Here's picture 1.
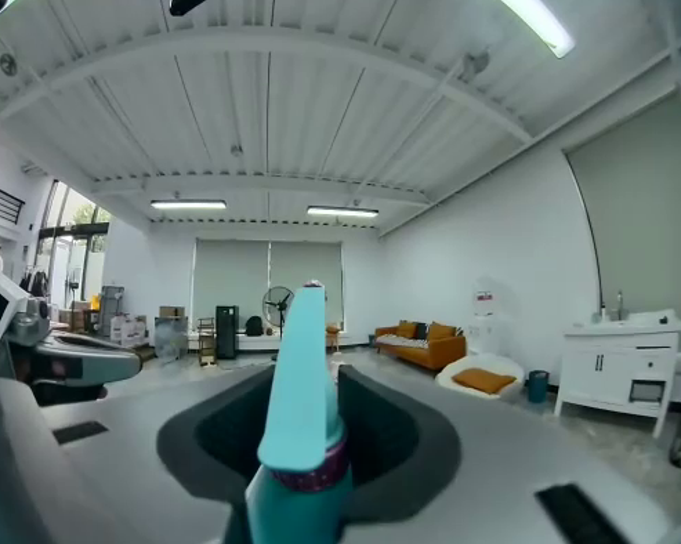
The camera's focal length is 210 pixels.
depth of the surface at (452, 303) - 3.1 m.
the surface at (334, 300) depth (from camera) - 4.8 m.
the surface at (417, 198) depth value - 3.3 m.
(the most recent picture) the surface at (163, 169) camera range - 2.0 m.
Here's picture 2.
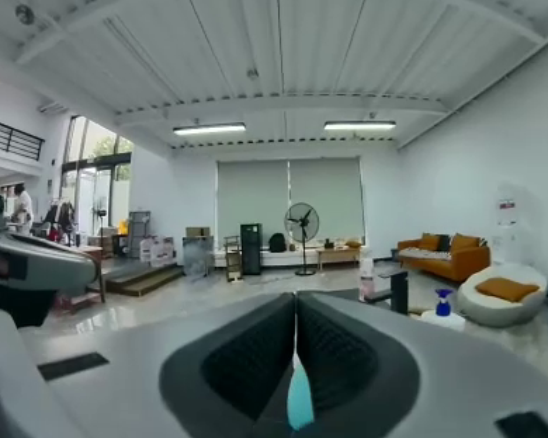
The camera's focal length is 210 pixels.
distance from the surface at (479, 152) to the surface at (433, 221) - 1.6 m.
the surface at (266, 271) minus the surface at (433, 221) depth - 1.0 m.
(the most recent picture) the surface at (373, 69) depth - 2.0 m.
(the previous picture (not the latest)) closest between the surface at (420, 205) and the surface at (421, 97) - The surface at (421, 97).
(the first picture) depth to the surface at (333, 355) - 4.0 m.
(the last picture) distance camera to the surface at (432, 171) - 3.3 m.
